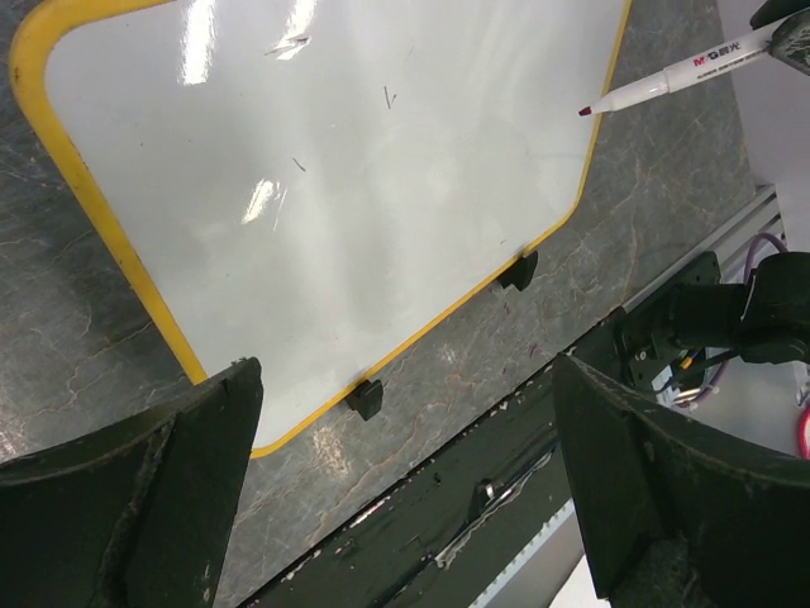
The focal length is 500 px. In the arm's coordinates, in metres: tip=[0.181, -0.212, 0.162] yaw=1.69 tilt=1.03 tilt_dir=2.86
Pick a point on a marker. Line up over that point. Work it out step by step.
Marker: pixel (735, 53)
Going straight down, the gripper lands at: (292, 356)
Error right in the picture ~ 0.115 m
Error up in the picture ~ 0.112 m
Picture right, in the arm's axes = (cos(yaw), sin(yaw)) = (cos(1.69), sin(1.69)) = (-0.119, 0.993)
Picture up, in the arm's axes = (-sin(yaw), cos(yaw)) = (-0.993, -0.119)
Move = error right * picture right + error up * picture up = 0.115 * (-0.119, 0.993) + 0.112 * (-0.993, -0.119) = (-0.125, 0.101) m
Target = tip + move = (0.181, -0.212) + (-0.125, 0.101) = (0.056, -0.111) m
Distance to move = sqrt((-0.125)**2 + 0.101**2) = 0.161 m
Already lined up (within 0.02 m)? 0.161 >= 0.02, so no
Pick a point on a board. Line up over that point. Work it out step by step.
Board: pixel (305, 176)
Going straight down, the gripper lands at: (292, 356)
Error right in the picture ~ -0.014 m (measured in the arm's xy plane; from this camera angle, the point appears right of the landing spot)
Error up in the picture ~ 0.068 m
Picture right, in the arm's axes = (cos(yaw), sin(yaw)) = (cos(1.69), sin(1.69)) = (-0.119, 0.993)
Picture up, in the arm's axes = (-sin(yaw), cos(yaw)) = (-0.993, -0.119)
Move = error right * picture right + error up * picture up = -0.014 * (-0.119, 0.993) + 0.068 * (-0.993, -0.119) = (-0.066, -0.022) m
Target = tip + move = (0.181, -0.212) + (-0.066, -0.022) = (0.115, -0.234) m
Distance to move = sqrt((-0.066)**2 + (-0.022)**2) = 0.070 m
Already lined up (within 0.02 m)? 0.070 >= 0.02, so no
